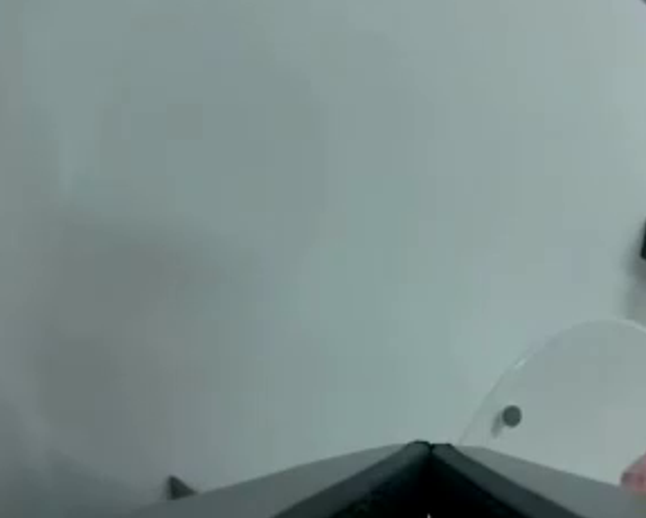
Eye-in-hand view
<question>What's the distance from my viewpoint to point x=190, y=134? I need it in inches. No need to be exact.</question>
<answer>20 in</answer>
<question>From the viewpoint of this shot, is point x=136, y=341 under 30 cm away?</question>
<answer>no</answer>
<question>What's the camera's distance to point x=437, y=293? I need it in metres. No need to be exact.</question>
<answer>0.52 m</answer>
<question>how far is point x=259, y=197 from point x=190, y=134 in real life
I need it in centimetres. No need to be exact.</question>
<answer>14 cm</answer>
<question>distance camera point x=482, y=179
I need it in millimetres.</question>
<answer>517 mm</answer>
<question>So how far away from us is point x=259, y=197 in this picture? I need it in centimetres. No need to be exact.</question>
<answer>51 cm</answer>
